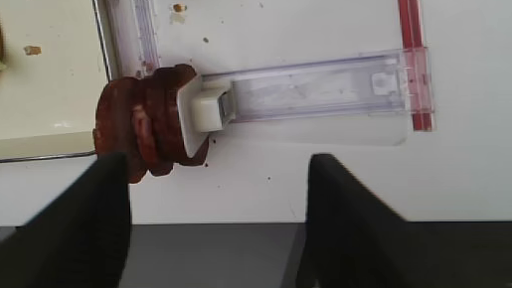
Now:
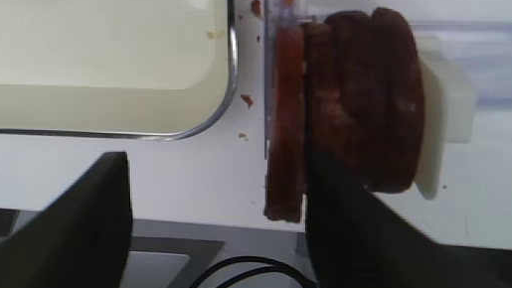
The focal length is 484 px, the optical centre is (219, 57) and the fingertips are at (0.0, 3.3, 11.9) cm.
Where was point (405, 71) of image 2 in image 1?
[173, 91]
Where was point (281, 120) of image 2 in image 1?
[113, 123]
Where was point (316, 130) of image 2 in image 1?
[134, 127]
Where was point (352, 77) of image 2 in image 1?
[149, 97]
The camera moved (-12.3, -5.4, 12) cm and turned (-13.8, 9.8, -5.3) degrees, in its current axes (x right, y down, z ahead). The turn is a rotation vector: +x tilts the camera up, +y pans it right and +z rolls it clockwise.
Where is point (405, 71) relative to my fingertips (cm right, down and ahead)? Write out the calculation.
In image 1: (173, 91)
Lens distortion: small
With the camera's turn undone = (173, 91) rotated by (13.8, -9.8, 5.3) degrees = (88, -36)
Shift in x = 88 - 405 = -317 px
Pixels from centre = 88 - 219 = -131 px
Depth = (focal length * move right - pixels from centre * move ahead) / shift = (484 * (-12.3) - (-131) * 12) / (-317) = (-5953.2 - (-1572)) / (-317) = -4381.2 / (-317) = 13.8 cm
Right of the camera = (x - centre x) * depth / focal length = (405 - 219) * 13.8 / 484 = 5.3 cm
Down from the camera = (y - centre y) * depth / focal length = (71 - 57) * 13.8 / 484 = 0.4 cm
Offset = (right, down, depth) - fingertips = (5.3, 0.4, 13.8) - (0.0, 3.3, 11.9) = (5.3, -2.9, 1.9) cm
Would the fingertips close on that exact spot? no
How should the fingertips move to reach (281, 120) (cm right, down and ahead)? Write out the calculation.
In image 1: (113, 123)
Lens distortion: small
With the camera's turn undone = (113, 123) rotated by (13.8, -9.8, 5.3) degrees = (21, -9)
Shift in x = 21 - 281 = -260 px
Pixels from centre = 21 - 219 = -198 px
Depth = (focal length * move right - pixels from centre * move ahead) / shift = (484 * (-12.3) - (-198) * 12) / (-260) = (-5953.2 - (-2376)) / (-260) = -3577.2 / (-260) = 13.8 cm
Right of the camera = (x - centre x) * depth / focal length = (281 - 219) * 13.8 / 484 = 1.8 cm
Down from the camera = (y - centre y) * depth / focal length = (120 - 57) * 13.8 / 484 = 1.8 cm
Offset = (right, down, depth) - fingertips = (1.8, 1.8, 13.8) - (0.0, 3.3, 11.9) = (1.8, -1.5, 1.9) cm
Would the fingertips close on that exact spot? no
